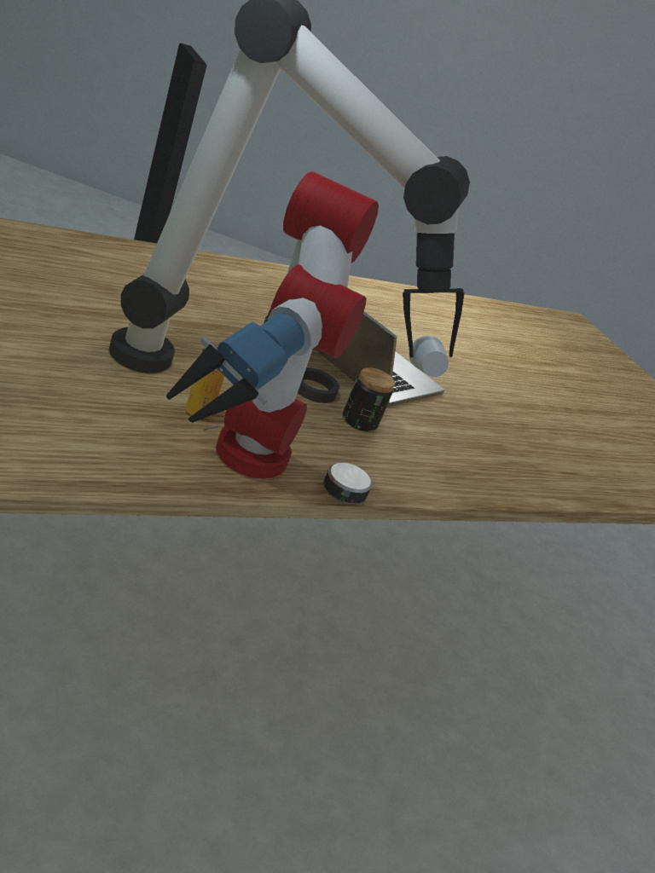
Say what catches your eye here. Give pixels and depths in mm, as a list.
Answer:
- jar [368,399]: 1784 mm

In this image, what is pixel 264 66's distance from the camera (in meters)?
1.435

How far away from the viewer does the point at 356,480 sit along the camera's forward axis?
1.604m

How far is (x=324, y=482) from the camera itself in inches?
63.42

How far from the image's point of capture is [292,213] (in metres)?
1.323

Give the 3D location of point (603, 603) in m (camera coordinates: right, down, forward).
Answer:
(0.975, 0.589, 3.125)

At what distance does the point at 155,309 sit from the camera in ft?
5.452

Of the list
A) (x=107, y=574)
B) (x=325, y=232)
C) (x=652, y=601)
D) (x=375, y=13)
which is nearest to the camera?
(x=325, y=232)

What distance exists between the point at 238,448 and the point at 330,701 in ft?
3.418

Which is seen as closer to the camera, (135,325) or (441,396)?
(135,325)

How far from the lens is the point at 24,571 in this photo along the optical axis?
2.355m

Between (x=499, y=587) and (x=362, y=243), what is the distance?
6.184 feet

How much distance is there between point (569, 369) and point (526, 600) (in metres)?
0.890

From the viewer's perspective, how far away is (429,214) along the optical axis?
58.33 inches

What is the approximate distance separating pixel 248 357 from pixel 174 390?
11.3cm

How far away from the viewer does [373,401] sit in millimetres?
1785

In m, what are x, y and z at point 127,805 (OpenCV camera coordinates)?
(-0.431, 0.795, 1.907)

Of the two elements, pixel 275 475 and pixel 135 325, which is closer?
pixel 275 475
